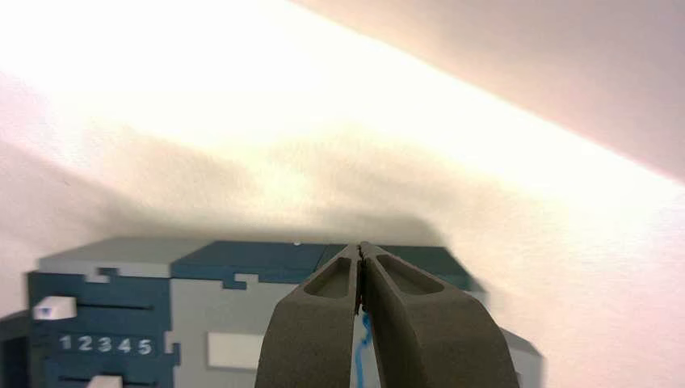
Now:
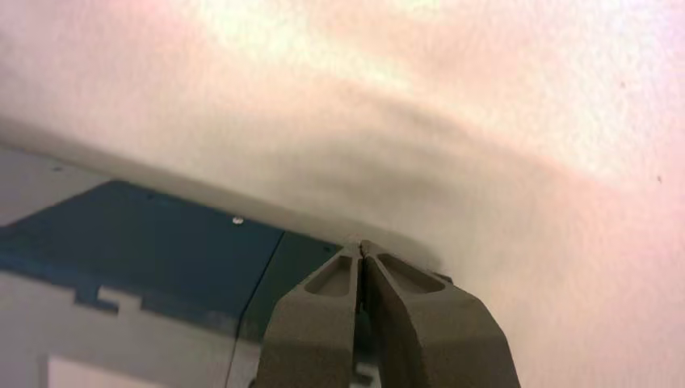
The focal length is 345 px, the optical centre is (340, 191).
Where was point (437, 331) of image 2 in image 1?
on the gripper
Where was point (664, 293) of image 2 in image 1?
out of view
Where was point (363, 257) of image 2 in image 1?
on the gripper
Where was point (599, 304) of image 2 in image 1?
out of view
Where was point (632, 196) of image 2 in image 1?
out of view
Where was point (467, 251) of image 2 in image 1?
out of view
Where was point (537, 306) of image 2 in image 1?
out of view
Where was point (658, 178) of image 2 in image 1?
out of view
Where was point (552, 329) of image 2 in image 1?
out of view
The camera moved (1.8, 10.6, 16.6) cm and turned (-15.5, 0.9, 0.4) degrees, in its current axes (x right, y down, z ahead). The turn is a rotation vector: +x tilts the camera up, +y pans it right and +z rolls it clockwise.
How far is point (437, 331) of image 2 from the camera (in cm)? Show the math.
In image 1: it moves with the camera, so can't triangulate
Depth by eye ≈ 7.2 cm
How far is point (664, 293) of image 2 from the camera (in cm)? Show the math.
In image 1: out of view, so can't triangulate
Depth by eye ≈ 20.1 cm
